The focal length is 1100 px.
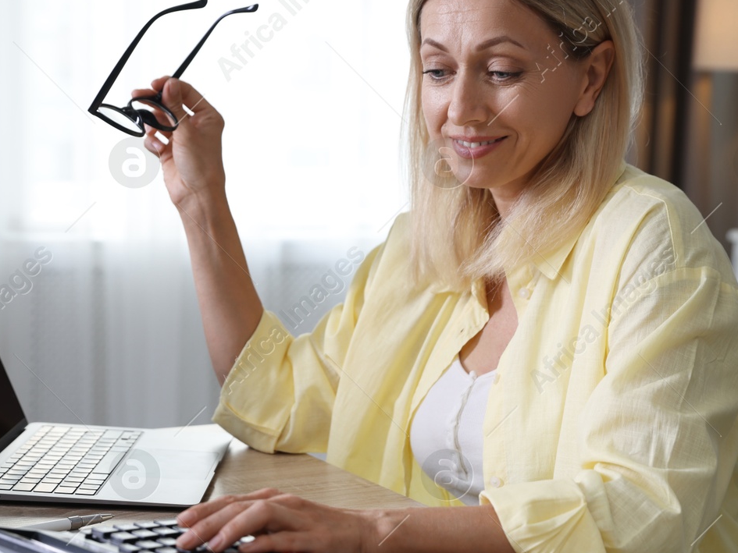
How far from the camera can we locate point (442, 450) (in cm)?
129

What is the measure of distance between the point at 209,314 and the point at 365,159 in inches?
87.3

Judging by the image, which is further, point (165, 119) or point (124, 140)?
point (124, 140)

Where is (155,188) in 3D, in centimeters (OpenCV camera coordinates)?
(-64, -26, 328)

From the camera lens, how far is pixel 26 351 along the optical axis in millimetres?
3194

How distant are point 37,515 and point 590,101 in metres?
0.75

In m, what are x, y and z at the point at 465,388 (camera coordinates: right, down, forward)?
(0.11, 0.13, 1.29)

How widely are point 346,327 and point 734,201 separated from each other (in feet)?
9.46

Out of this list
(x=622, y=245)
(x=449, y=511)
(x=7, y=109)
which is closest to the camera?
(x=449, y=511)

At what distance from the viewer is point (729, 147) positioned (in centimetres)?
402

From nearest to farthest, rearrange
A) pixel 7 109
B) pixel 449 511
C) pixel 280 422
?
pixel 449 511 < pixel 280 422 < pixel 7 109

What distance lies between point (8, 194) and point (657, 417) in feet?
8.46

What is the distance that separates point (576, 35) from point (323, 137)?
2.33m

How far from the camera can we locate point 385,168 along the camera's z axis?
3.63 meters

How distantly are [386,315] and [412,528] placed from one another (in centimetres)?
57

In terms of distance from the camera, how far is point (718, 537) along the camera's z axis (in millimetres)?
1113

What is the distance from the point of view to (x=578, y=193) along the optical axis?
1223 mm

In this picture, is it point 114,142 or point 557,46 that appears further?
point 114,142

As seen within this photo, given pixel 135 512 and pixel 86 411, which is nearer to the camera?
pixel 135 512

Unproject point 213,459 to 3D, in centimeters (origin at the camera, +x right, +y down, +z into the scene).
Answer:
(-18, 21, 123)

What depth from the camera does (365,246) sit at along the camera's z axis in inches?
144

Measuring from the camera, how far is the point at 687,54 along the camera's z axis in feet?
12.9

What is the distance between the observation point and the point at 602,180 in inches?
48.4
